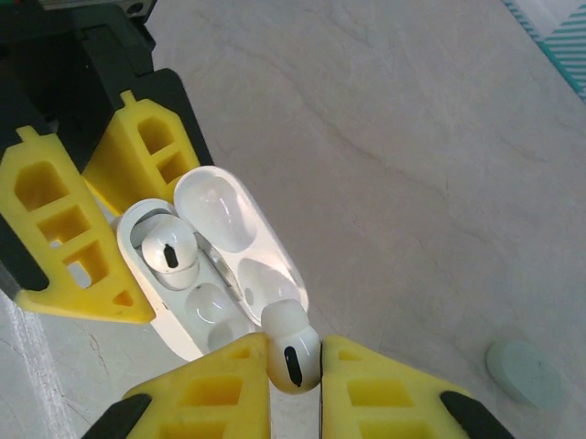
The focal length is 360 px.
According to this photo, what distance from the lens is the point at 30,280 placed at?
0.279 ft

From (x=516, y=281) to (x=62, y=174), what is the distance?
0.393m

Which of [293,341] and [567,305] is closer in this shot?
[293,341]

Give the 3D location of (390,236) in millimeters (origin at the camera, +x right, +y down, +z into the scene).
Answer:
(97, 15, 344)

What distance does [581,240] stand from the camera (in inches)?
15.17

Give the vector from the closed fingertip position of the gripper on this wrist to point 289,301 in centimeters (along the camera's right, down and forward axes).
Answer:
(-0.1, -1.4, 0.1)

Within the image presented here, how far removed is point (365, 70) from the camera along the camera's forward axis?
1.342 feet

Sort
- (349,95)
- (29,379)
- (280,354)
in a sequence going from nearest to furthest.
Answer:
(280,354), (29,379), (349,95)

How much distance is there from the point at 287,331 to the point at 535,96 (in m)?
0.512

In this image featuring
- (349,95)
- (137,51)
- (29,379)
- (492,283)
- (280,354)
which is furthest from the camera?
(349,95)

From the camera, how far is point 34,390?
0.825 feet

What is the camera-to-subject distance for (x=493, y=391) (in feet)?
1.023

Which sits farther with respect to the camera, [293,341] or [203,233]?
[203,233]

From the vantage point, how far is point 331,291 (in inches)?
12.42

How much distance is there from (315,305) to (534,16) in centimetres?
51.9

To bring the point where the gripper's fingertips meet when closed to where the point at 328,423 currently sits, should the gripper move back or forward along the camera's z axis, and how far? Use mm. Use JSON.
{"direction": "back", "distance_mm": 36}

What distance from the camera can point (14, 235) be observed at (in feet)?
0.269

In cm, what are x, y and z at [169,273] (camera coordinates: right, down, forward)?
(-3.4, 1.5, 10.1)

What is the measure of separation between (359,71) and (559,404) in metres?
0.381

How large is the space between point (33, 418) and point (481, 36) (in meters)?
0.614

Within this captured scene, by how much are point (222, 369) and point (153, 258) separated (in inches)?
1.59

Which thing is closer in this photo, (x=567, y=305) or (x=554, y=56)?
(x=567, y=305)

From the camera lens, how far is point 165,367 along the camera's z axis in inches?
10.69

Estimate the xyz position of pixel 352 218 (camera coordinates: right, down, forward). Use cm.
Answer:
(6.1, -0.3, 34.3)

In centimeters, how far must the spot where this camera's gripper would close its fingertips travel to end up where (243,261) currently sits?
3.4

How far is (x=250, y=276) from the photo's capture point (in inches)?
4.60

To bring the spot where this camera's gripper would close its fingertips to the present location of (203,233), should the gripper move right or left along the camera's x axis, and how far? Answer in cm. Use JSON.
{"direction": "left", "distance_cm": 2.8}
